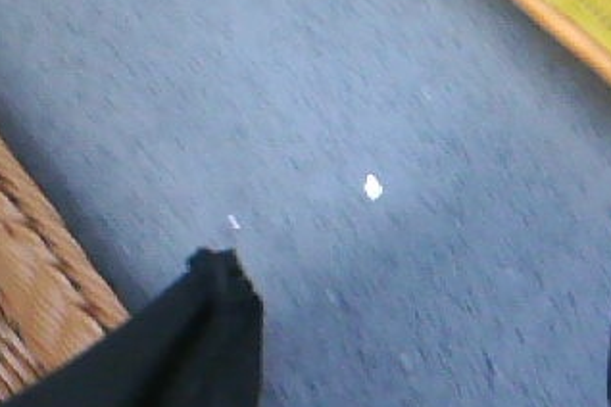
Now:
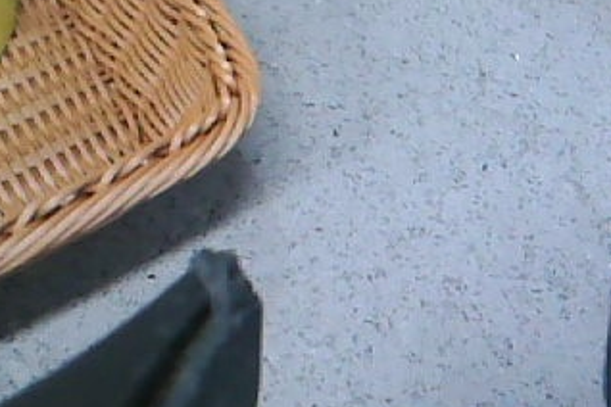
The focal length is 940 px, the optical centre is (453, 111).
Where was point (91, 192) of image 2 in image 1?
out of view
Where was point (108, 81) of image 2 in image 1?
out of view
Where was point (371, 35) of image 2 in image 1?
[369, 331]
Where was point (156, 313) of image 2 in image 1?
on the gripper
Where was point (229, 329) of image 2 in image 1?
on the gripper
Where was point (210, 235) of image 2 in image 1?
out of view
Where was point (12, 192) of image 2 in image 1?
out of view
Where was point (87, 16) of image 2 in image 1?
hidden
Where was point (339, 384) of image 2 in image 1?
out of view
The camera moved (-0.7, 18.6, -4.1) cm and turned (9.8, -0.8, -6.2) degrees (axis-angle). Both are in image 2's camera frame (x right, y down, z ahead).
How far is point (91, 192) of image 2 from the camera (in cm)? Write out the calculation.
Same point in image 1: out of view, so can't triangulate
Depth by eye ≈ 28.3 cm
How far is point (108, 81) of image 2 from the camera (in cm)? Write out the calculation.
Same point in image 1: out of view, so can't triangulate
Depth by eye ≈ 37.2 cm
